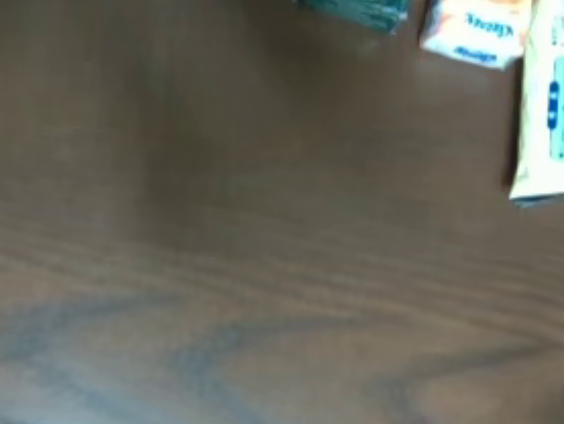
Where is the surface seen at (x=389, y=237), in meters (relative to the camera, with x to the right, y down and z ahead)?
(0.059, 0.014, 0.372)

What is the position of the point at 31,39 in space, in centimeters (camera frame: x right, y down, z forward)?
(-13.7, -9.4, 35.6)

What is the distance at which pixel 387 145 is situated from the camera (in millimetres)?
381

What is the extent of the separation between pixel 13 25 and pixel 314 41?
167 mm

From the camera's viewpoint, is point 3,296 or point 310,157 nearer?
point 3,296

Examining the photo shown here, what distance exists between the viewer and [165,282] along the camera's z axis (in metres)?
0.347

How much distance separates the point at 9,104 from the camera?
348mm

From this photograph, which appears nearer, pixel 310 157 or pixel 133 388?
pixel 133 388

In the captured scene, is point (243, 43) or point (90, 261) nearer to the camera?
point (90, 261)

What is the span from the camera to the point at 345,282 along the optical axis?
364mm

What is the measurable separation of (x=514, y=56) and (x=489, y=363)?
0.172 metres

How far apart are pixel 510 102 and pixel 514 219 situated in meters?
0.069

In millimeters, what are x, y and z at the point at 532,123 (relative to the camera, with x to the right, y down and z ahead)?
(136, -48, 370)

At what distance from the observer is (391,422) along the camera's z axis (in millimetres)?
356

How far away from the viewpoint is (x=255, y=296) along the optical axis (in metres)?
0.354

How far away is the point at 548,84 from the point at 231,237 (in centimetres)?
19.2

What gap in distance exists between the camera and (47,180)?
0.345 metres

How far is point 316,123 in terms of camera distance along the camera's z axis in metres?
0.376

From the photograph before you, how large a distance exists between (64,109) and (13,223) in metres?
0.067

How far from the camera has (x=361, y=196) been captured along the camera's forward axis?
37.3cm

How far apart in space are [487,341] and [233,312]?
0.469 feet
